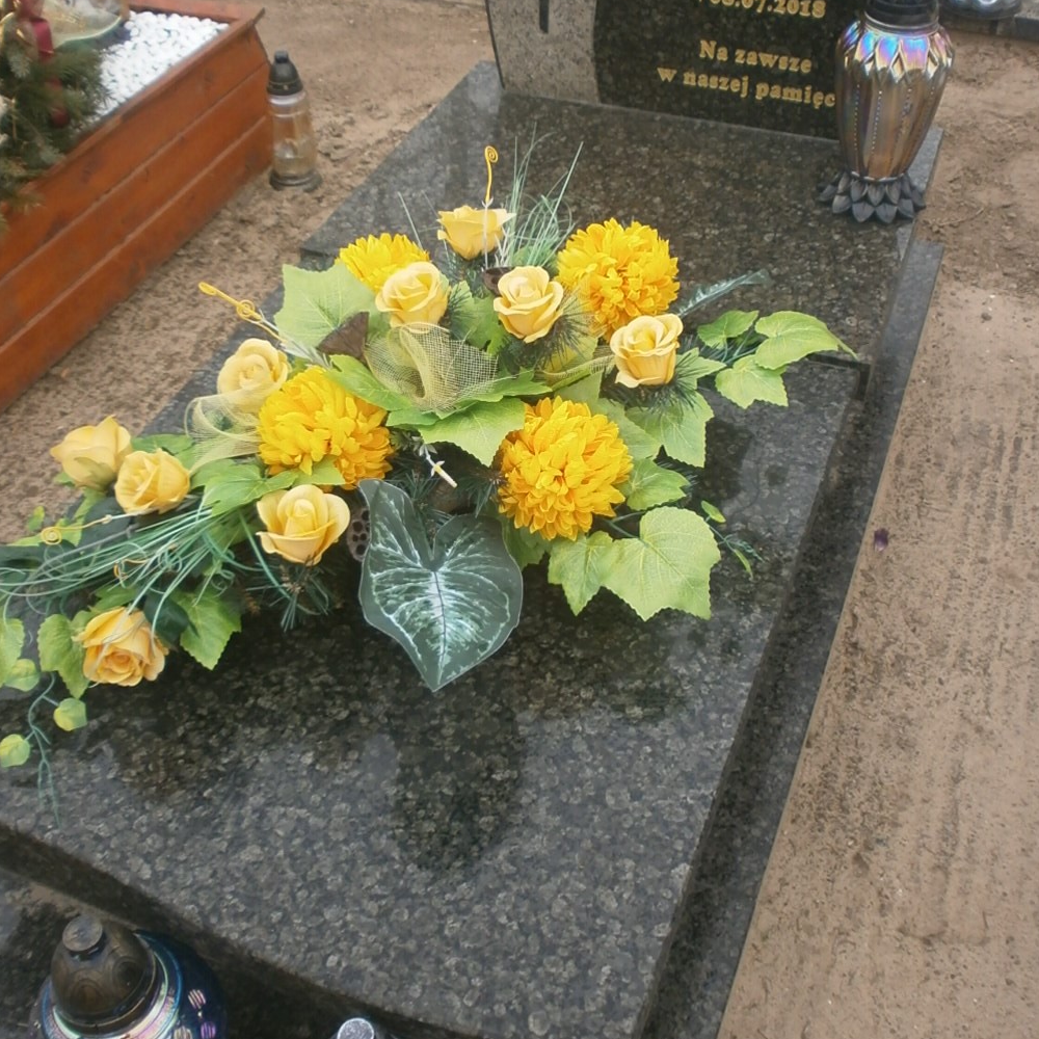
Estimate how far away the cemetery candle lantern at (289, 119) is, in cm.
269.7
